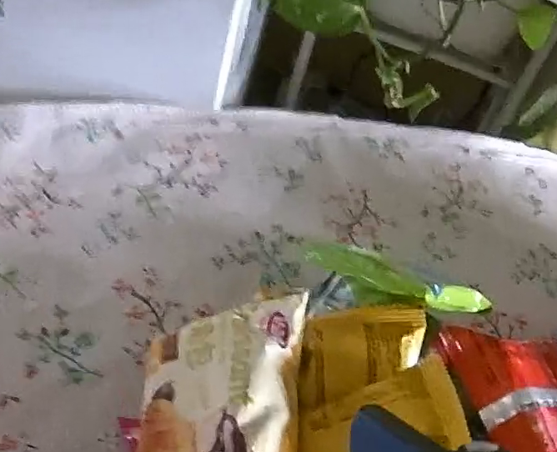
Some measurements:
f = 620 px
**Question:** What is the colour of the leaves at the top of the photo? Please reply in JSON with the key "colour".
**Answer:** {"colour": "green"}

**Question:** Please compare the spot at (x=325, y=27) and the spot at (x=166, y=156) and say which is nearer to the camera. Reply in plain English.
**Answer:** The spot at (x=325, y=27) is in front.

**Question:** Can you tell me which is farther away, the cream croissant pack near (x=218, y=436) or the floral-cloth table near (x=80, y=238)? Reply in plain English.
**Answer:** The floral-cloth table sits farther back.

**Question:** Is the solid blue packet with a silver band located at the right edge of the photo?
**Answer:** The packet with a silver band at the right edge is red, not blue.

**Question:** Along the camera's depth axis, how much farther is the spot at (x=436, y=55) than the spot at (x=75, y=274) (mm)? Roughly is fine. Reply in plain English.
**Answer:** Roughly 340 mm farther from the camera.

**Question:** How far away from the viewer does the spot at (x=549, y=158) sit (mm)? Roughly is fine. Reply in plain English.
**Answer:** Roughly 500 mm from the viewpoint.

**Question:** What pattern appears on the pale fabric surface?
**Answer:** The pale fabric is decorated with small sprigs of flowers and leaves on thin branches.

